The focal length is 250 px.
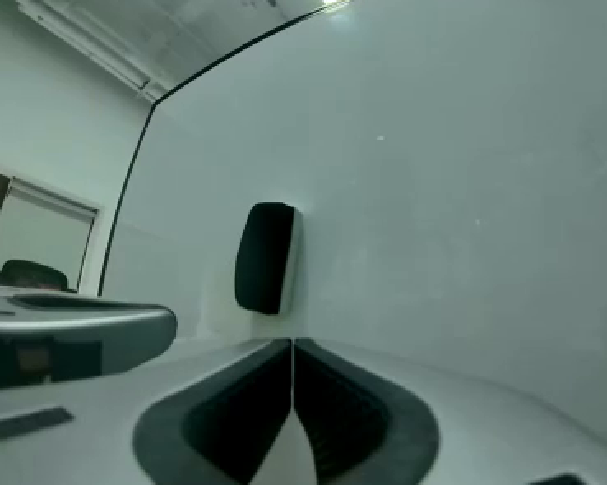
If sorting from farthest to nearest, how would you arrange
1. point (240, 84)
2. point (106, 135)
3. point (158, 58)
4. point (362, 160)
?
point (158, 58) → point (106, 135) → point (240, 84) → point (362, 160)

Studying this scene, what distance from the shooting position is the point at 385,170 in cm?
23.7

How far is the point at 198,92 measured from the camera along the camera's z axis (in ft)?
1.525

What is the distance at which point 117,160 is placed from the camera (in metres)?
1.665

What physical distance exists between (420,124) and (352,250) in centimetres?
15.0

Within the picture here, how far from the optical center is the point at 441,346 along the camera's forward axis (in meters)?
0.181

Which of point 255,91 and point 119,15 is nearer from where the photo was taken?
point 255,91

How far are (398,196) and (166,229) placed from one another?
1.157ft

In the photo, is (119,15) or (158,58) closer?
(119,15)

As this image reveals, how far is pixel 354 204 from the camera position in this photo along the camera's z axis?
0.244 m

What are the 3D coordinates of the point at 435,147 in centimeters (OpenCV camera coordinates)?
(13.0, -9.1, 21.8)

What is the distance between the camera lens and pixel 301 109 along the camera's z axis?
1.011 ft

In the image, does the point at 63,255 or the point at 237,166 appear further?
the point at 63,255

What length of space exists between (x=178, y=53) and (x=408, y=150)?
2.624 meters

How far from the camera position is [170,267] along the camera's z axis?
35.2cm

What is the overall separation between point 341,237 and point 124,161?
222.7 centimetres

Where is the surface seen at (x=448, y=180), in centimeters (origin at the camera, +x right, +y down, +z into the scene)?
(13.3, -5.5, 20.7)

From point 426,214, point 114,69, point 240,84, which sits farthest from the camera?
point 114,69

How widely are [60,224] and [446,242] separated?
2.206 meters

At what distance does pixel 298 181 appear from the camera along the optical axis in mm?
281

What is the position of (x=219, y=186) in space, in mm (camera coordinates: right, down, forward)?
(-122, -81, 343)

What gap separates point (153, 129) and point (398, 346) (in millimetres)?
671

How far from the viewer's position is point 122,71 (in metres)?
1.313
